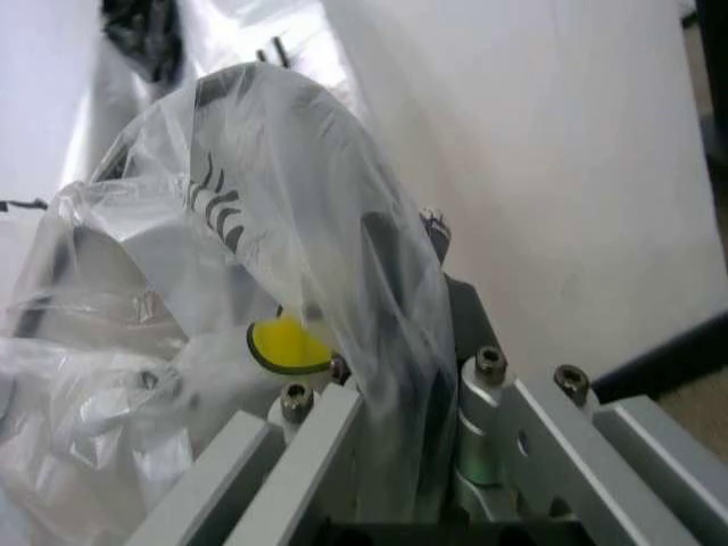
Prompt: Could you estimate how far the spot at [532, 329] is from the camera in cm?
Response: 45.6 centimeters

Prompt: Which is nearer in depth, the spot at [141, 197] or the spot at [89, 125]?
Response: The spot at [141, 197]

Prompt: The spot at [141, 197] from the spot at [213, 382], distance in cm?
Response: 6.7 centimeters

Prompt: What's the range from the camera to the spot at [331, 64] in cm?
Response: 34.3 centimeters

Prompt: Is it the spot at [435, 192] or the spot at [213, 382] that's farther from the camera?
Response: The spot at [435, 192]

